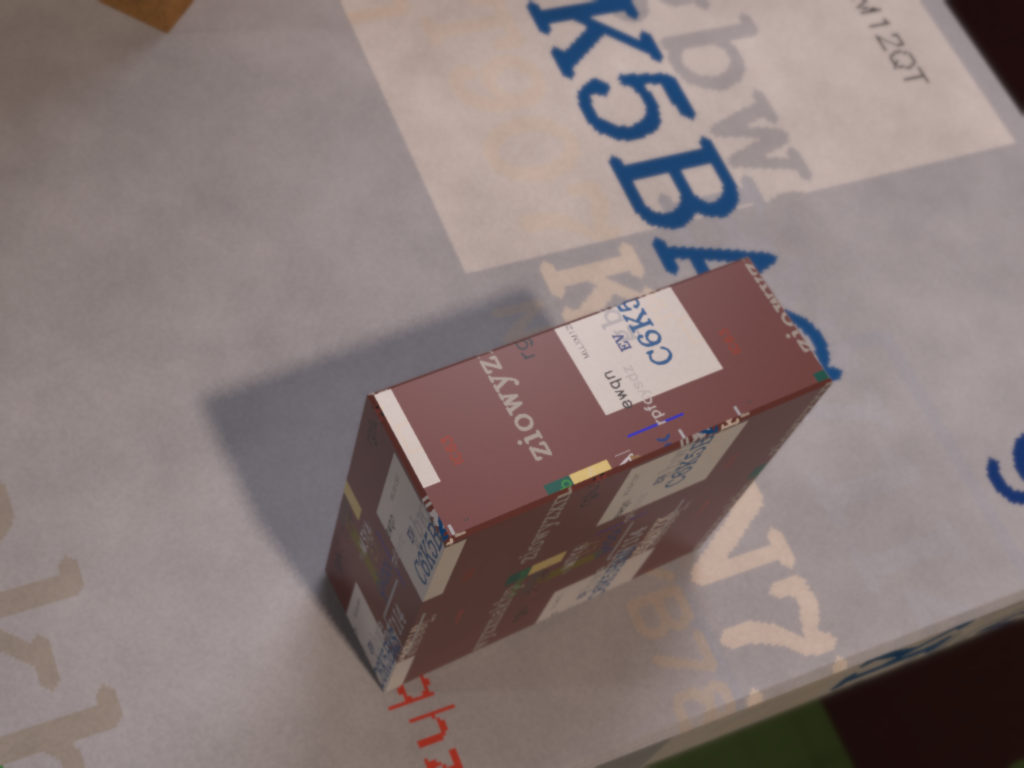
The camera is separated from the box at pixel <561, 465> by 227 mm.
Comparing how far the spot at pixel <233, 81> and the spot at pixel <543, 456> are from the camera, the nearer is the spot at pixel <543, 456>.
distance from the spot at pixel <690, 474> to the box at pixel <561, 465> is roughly 35 mm
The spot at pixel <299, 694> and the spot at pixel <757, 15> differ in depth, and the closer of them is the spot at pixel <299, 694>.
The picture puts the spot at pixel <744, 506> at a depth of 319 mm.
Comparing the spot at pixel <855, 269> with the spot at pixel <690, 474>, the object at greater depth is the spot at pixel <855, 269>.
